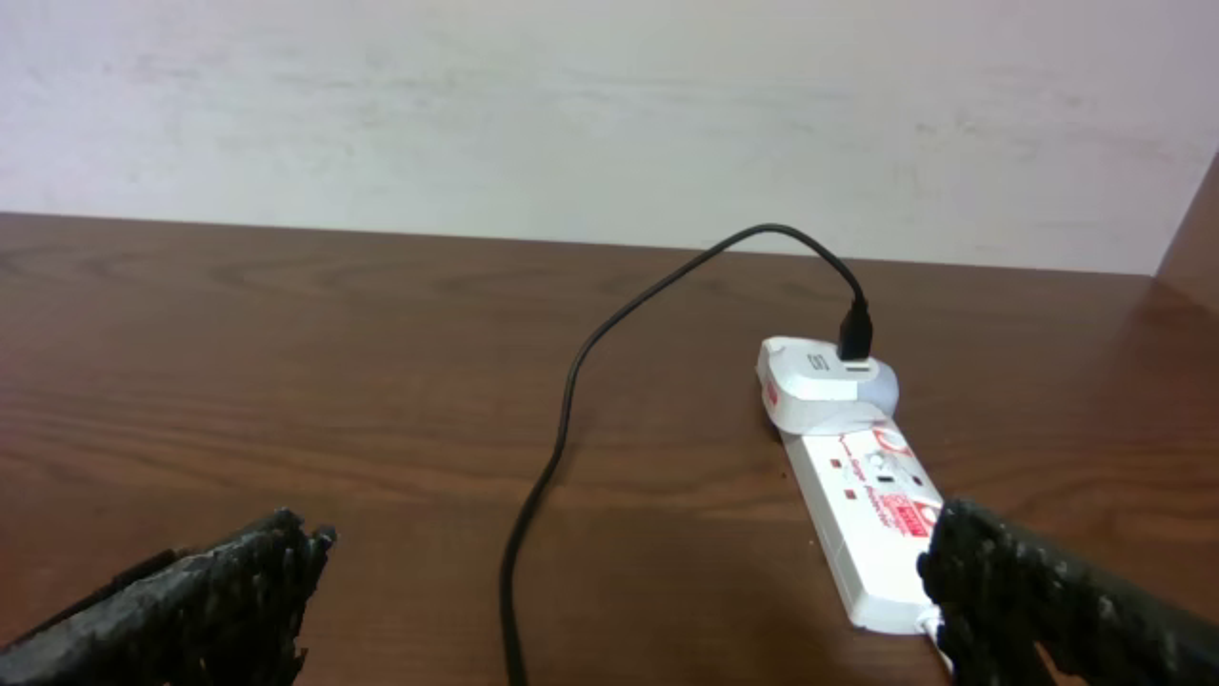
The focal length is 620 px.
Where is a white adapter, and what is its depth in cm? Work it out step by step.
Pixel: (873, 502)
Edges: (809, 339), (925, 629)
Size in the image = sqrt((925 - 809)^2 + (629 - 339)^2) = 312 px
Real size ≈ 15.7 cm
Depth = focal length * real size / size in the image = 620 * 15.7 / 312 = 31.2 cm
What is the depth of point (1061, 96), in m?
0.541
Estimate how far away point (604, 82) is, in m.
0.541
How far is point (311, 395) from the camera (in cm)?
39.5
